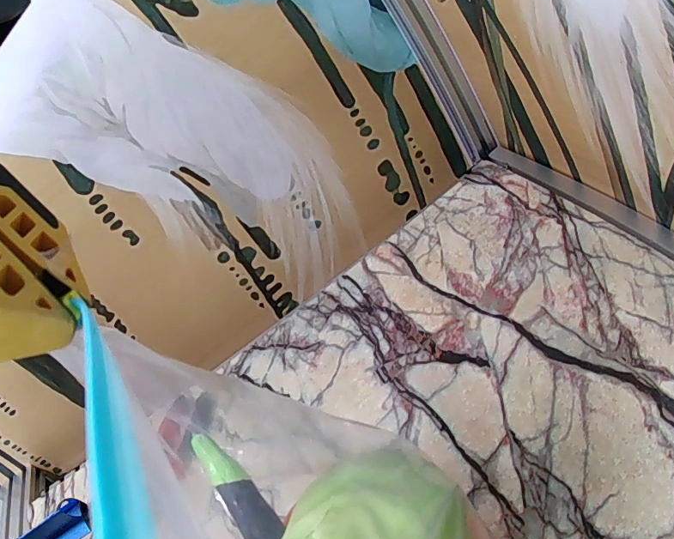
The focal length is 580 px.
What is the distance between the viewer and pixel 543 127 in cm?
55.8

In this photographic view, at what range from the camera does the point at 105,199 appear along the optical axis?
1.866ft

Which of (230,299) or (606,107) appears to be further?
(230,299)

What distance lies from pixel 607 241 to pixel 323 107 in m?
0.335

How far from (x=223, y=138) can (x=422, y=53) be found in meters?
0.245

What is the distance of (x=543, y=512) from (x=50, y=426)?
0.598 meters

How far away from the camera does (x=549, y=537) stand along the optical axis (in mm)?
317

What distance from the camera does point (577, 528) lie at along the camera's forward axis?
12.26 inches

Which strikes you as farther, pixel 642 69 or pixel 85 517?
pixel 85 517

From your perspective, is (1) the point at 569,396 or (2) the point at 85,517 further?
(2) the point at 85,517

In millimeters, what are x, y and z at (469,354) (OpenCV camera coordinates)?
(110, 68, 465)

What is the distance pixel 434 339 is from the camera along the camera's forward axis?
495 mm

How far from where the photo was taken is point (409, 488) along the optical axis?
0.737 ft

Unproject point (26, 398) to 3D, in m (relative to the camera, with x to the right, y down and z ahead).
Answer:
(-0.379, 0.162, 0.627)

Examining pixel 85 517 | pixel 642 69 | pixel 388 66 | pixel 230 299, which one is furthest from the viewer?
pixel 230 299

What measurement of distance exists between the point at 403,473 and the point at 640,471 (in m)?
0.195

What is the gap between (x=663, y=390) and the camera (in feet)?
1.130

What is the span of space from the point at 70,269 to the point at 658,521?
349 mm

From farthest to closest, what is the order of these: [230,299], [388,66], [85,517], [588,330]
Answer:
[230,299] > [388,66] > [85,517] > [588,330]

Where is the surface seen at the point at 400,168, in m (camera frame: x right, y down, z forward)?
(0.079, -0.121, 0.691)

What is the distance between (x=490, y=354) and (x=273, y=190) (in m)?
0.312

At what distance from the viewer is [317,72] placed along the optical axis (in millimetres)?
603

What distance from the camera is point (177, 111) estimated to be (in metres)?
0.562
